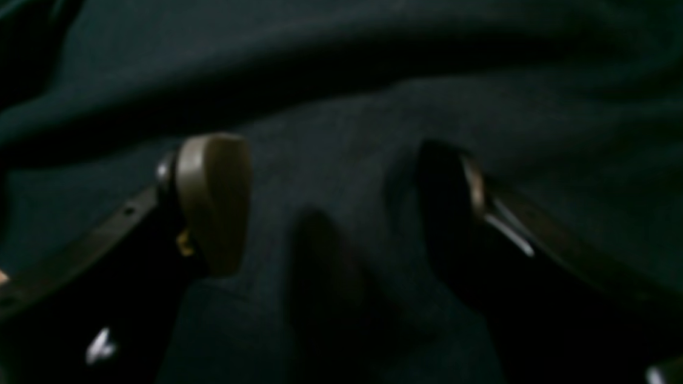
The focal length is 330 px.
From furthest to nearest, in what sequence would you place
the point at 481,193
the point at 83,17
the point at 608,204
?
1. the point at 83,17
2. the point at 608,204
3. the point at 481,193

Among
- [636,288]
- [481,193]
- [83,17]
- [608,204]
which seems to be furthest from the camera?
[83,17]

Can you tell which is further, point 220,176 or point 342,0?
point 342,0

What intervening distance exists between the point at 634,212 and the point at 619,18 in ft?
0.221

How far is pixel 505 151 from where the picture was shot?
0.407 feet

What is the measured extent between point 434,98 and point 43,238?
0.619 feet

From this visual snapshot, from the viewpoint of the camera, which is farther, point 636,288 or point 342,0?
point 342,0

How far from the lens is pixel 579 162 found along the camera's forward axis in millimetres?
119

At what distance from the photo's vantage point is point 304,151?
142 millimetres

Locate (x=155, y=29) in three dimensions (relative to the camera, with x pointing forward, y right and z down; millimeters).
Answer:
(182, -105, -92)

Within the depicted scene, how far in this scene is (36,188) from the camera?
0.158m

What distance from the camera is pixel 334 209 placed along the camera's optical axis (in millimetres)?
132

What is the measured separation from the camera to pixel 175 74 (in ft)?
0.452

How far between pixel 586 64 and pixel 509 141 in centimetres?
3.8

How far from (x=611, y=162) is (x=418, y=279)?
7.8cm

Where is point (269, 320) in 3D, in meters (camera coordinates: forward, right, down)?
(0.130, -0.028, 0.051)

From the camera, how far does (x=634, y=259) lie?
0.113 m

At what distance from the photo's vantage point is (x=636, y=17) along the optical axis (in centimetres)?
11.5

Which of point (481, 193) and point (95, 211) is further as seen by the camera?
point (95, 211)

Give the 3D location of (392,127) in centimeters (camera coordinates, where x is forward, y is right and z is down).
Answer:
(13.6, 2.1, -2.6)

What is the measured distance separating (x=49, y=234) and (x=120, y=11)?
134 mm

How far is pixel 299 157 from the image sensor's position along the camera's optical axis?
0.465ft

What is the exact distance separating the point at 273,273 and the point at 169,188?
0.066 meters
